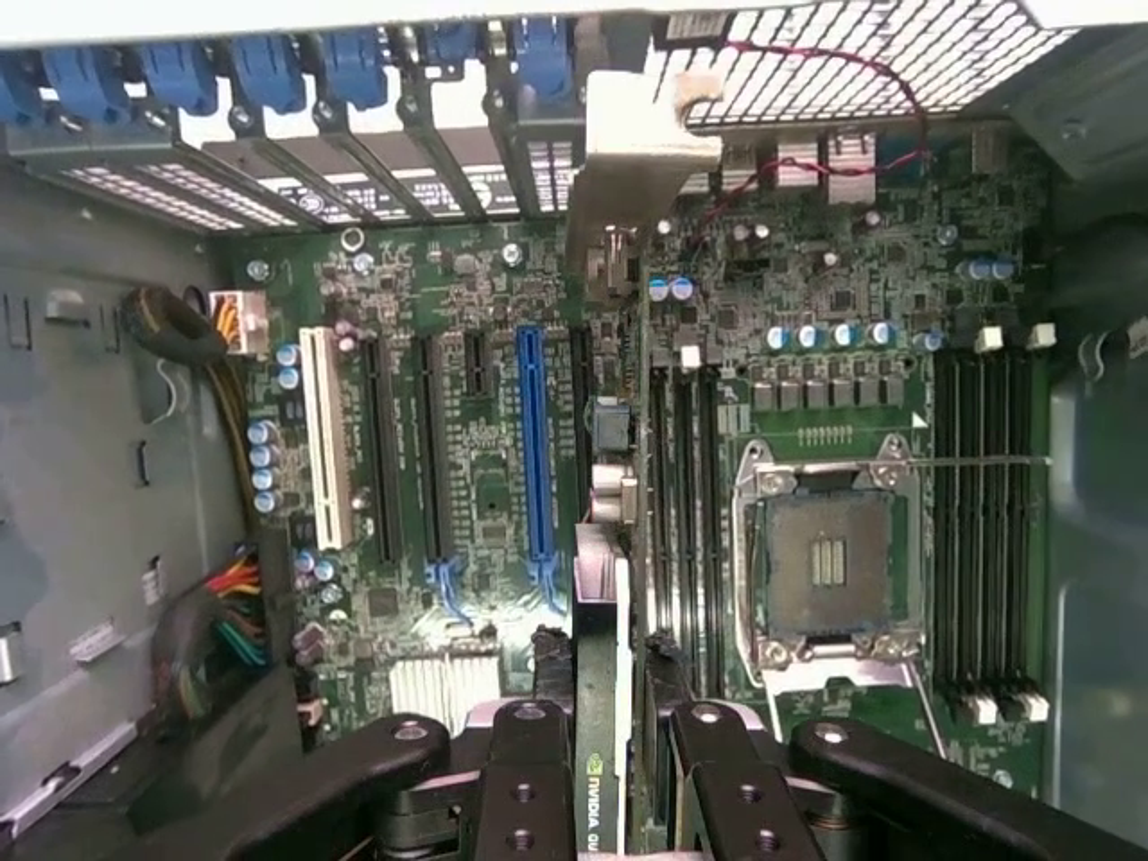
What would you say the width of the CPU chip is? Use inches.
1.9 inches.
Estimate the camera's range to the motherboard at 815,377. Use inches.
11.0 inches.
